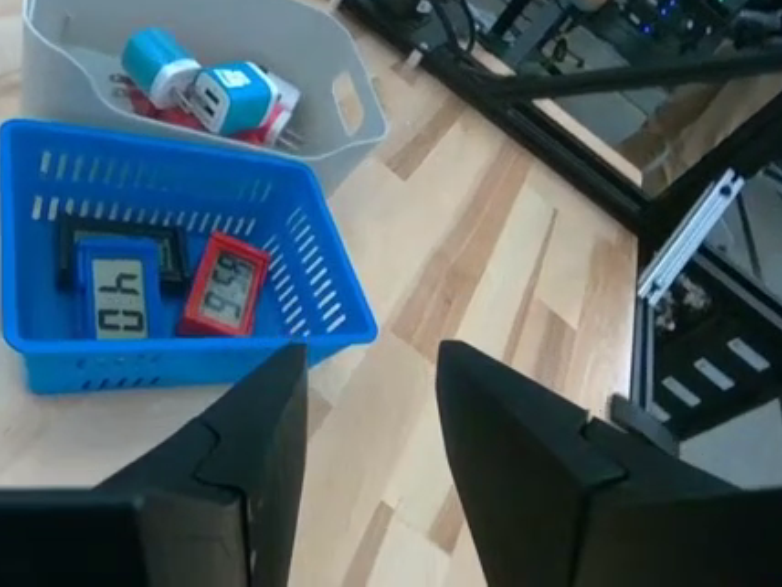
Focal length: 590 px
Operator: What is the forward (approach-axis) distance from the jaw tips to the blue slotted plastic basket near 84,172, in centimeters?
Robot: about 17.6 cm
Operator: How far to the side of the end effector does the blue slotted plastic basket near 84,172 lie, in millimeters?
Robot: 123 mm left
